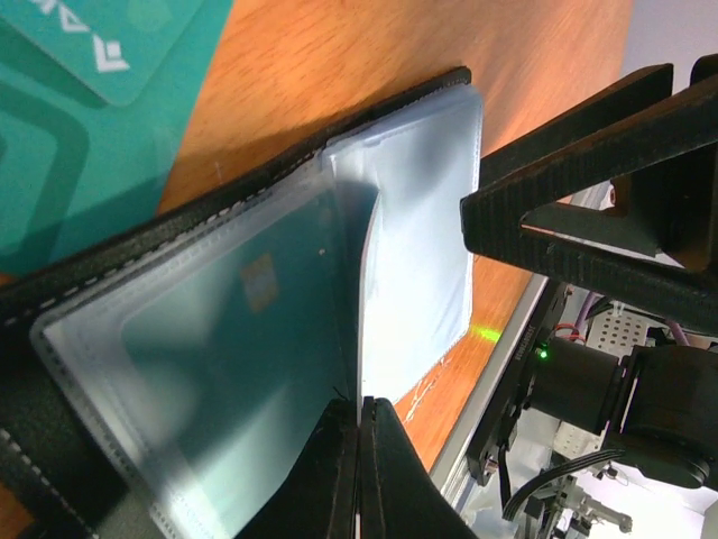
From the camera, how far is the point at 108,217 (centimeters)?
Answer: Around 6.9 cm
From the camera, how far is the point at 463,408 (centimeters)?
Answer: Around 28.0 cm
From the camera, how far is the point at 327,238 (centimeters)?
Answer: Around 10.4 cm
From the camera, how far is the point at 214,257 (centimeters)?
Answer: Around 7.9 cm
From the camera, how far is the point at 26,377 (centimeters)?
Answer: Around 6.2 cm
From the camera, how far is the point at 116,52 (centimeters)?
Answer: Around 6.2 cm
